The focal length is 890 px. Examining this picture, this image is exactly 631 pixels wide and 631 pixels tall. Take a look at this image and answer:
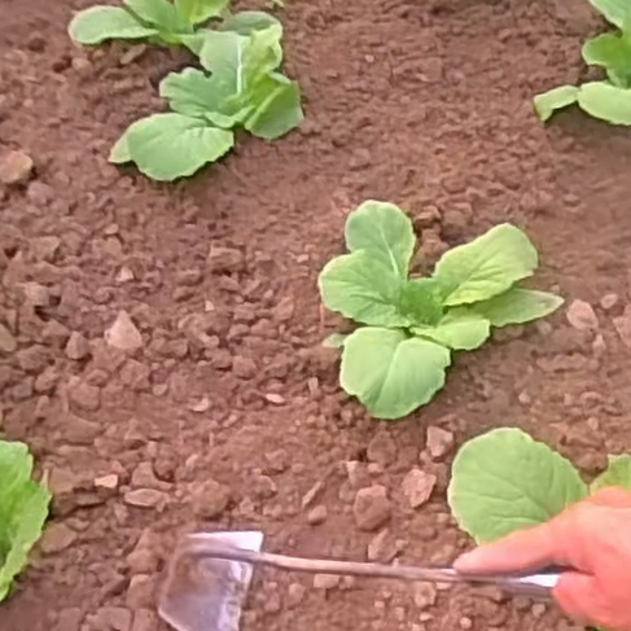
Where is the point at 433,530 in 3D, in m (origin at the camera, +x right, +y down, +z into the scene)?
(0.086, 0.157, 0.650)

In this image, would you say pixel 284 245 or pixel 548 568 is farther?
pixel 284 245

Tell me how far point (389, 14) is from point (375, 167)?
0.249m

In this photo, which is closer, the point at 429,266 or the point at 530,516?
the point at 530,516

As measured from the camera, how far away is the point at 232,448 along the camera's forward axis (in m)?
0.705

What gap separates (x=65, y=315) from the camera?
0.795 meters

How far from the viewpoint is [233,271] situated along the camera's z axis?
81.7 cm

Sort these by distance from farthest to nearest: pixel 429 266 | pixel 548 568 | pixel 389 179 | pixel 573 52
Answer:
pixel 573 52 > pixel 389 179 > pixel 429 266 > pixel 548 568

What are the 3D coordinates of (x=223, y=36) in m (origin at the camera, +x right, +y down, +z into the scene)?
(-0.099, -0.299, 0.954)

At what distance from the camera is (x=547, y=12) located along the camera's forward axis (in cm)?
101.8

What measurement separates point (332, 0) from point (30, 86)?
14.19 inches

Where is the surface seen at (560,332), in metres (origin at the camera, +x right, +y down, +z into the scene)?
(0.210, 0.014, 0.754)

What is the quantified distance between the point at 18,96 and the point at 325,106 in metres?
0.326

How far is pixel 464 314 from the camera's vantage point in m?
0.745

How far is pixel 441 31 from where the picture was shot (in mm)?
1011

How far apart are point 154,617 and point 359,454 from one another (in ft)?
0.625

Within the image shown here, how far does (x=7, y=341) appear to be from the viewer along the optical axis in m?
0.776

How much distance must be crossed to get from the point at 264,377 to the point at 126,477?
13.5cm

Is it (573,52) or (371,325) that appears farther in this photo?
(573,52)

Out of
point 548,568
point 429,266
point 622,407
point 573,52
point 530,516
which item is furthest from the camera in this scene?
point 573,52

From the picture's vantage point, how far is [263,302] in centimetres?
79.5

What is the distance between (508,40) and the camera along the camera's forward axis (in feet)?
3.262

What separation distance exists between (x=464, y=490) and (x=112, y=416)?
0.946ft
